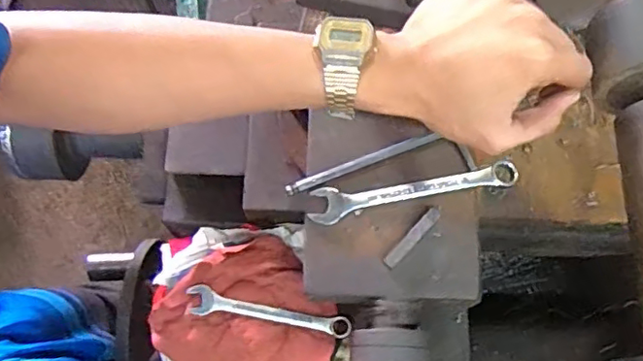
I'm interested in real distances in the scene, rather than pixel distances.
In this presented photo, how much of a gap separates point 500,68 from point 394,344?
213 mm

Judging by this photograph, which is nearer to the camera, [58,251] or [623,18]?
[623,18]

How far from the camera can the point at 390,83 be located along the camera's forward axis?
0.349m

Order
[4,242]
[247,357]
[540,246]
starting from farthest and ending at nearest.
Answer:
[4,242], [540,246], [247,357]

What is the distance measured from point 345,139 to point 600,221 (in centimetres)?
26.9

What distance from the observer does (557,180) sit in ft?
1.875

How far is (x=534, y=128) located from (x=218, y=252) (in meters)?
0.334

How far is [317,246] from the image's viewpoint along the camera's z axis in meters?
0.468

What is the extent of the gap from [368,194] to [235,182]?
0.213 m

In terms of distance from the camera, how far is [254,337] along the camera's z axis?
0.557 meters

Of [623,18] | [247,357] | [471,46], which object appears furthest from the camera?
[247,357]

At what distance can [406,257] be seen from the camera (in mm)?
453

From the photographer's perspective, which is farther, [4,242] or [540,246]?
[4,242]

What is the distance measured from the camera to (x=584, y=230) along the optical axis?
0.586 meters

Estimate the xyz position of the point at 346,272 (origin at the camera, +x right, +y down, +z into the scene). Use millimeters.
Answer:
(19, 71, 457)

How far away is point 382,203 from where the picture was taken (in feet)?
1.552

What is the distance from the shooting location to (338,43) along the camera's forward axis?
0.348 m

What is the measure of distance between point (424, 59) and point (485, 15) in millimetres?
41

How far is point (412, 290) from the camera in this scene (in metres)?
0.449

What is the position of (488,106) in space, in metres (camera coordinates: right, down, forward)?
(0.094, -0.042, 0.334)

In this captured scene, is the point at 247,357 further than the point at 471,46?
Yes

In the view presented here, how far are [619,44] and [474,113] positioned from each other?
0.177m

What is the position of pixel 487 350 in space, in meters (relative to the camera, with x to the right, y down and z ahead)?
(0.194, 0.200, 0.693)
